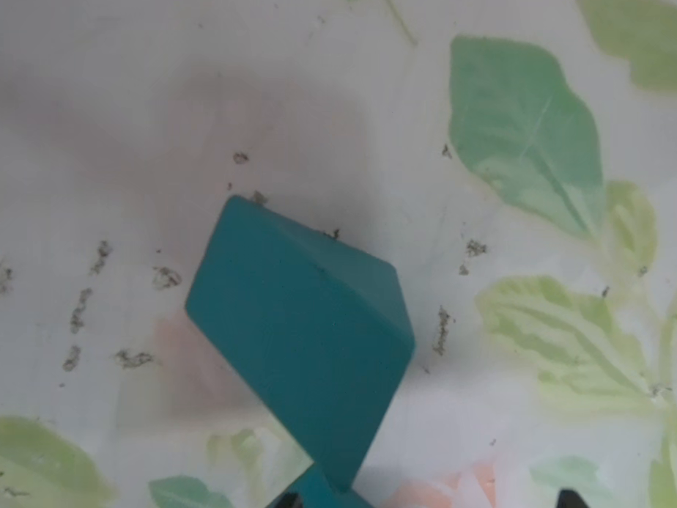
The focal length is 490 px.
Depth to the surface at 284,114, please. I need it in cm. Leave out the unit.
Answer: 11.1
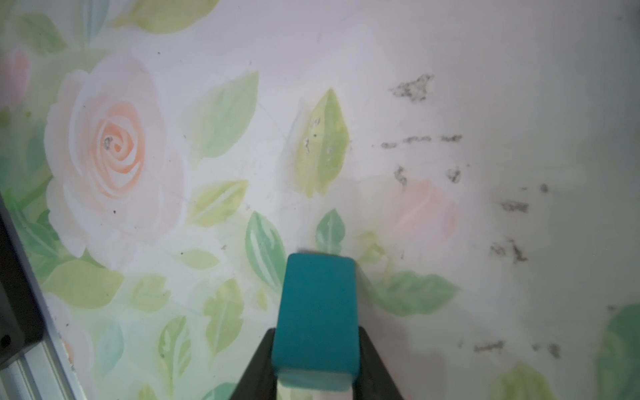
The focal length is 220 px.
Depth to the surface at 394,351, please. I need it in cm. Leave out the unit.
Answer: 9.4
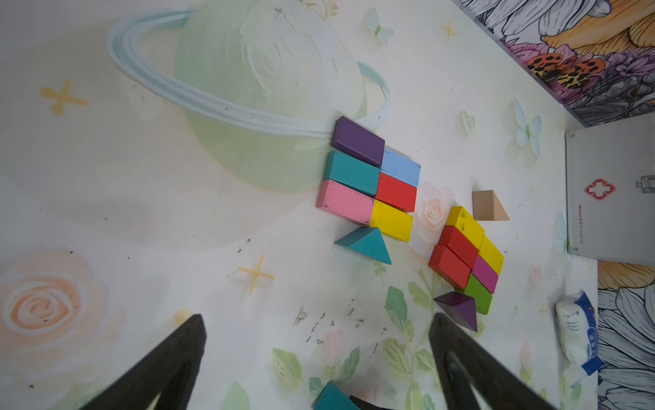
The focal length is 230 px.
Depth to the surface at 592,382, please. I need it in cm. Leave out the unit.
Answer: 49.1
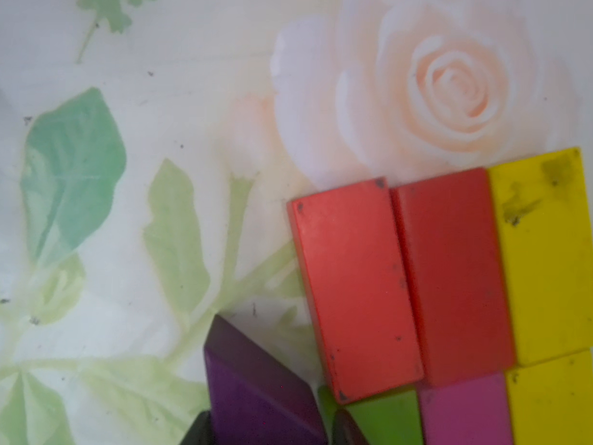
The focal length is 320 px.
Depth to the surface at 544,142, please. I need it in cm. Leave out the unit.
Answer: 12.2
